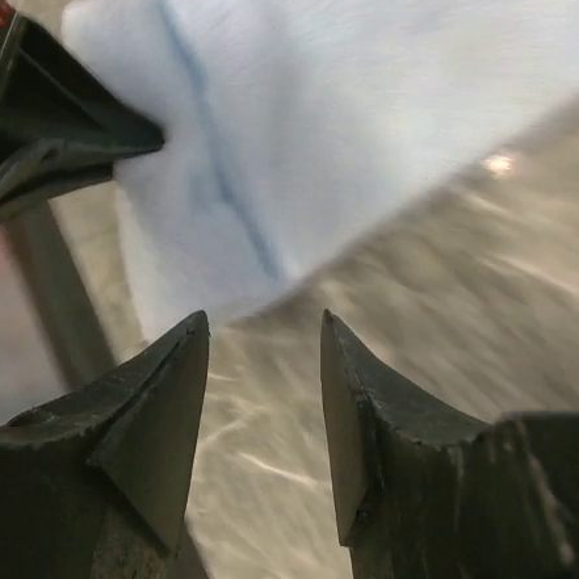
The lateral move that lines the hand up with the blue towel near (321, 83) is 0.021 metres to the right.
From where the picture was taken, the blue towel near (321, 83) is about 0.211 metres away.
